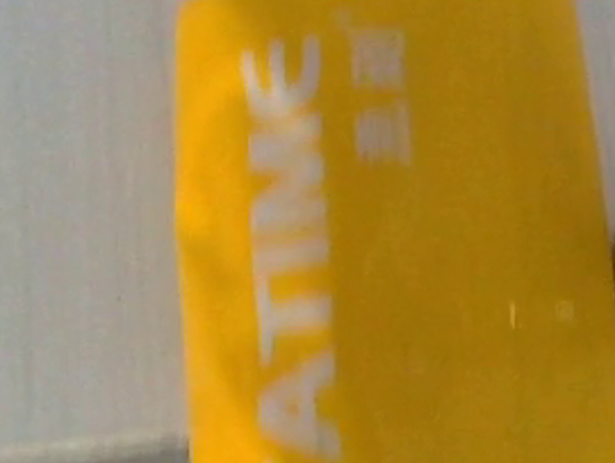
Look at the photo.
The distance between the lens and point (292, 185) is 15 cm.
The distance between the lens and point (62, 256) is 19 cm.
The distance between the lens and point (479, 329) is 15 cm.
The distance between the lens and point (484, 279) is 15 cm.
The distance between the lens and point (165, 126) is 19 cm.
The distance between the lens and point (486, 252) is 15 cm.
